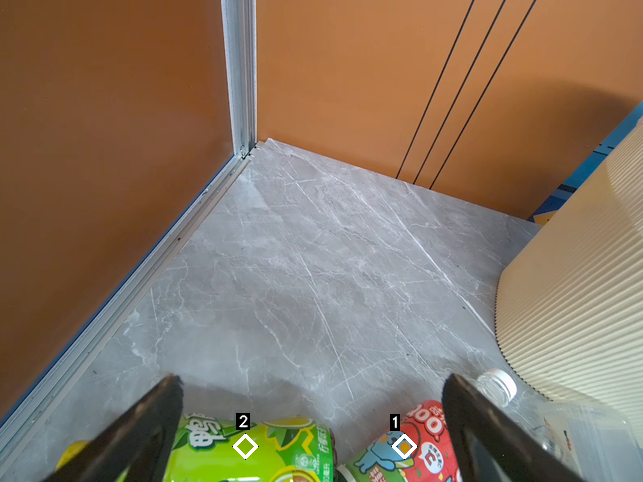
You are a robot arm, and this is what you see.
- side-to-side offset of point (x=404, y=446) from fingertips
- right 7.8 centimetres
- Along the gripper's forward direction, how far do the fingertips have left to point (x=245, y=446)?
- 5.7 centimetres
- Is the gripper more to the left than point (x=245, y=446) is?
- nope
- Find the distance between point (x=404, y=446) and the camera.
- 22.7 centimetres
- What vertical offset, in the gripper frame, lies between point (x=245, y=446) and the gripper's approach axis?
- down 13.9 centimetres
